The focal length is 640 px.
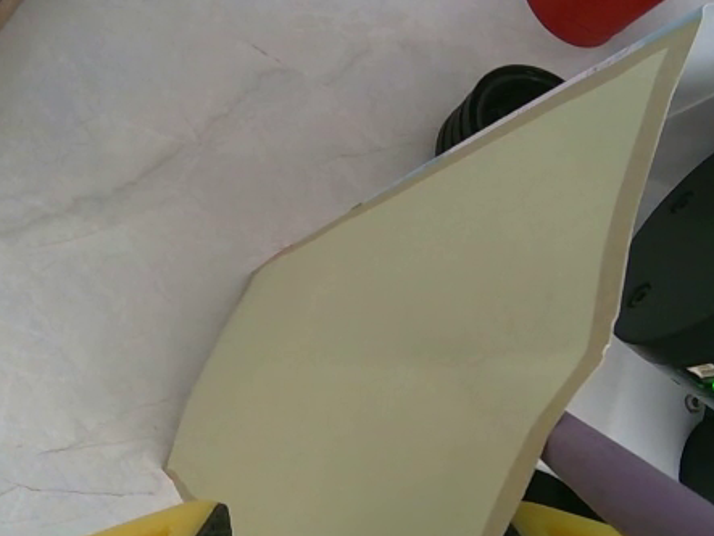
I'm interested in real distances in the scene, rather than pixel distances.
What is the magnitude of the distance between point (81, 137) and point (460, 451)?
0.965 feet

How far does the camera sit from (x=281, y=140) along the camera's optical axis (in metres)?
0.360

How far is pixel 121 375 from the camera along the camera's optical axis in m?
0.304

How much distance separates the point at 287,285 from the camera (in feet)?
0.757

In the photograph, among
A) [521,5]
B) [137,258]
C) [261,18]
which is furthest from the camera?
[521,5]

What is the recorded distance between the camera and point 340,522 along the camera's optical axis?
10.2 cm

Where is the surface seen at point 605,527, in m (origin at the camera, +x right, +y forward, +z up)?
(0.030, 0.076, -0.032)

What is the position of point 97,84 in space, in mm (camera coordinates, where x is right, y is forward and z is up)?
(-134, 327, 94)

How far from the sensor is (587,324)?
0.252 ft

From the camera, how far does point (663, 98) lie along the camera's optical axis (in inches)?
3.49

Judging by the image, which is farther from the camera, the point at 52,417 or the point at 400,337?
the point at 52,417

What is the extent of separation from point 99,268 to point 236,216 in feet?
0.245

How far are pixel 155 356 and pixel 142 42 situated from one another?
0.167 m

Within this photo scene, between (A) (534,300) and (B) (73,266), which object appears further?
(B) (73,266)

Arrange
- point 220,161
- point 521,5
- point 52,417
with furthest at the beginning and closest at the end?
point 521,5 > point 220,161 > point 52,417

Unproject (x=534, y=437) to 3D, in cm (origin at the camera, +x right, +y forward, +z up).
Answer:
(2.1, 7.5, -2.0)

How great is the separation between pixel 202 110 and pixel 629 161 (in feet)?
0.966

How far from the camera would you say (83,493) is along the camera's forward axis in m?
0.288

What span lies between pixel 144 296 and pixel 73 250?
4.0cm

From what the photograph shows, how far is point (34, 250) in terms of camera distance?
0.986 ft

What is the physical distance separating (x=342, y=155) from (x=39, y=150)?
0.160 meters

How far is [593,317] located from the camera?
0.077 m

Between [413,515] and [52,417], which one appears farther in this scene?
[52,417]
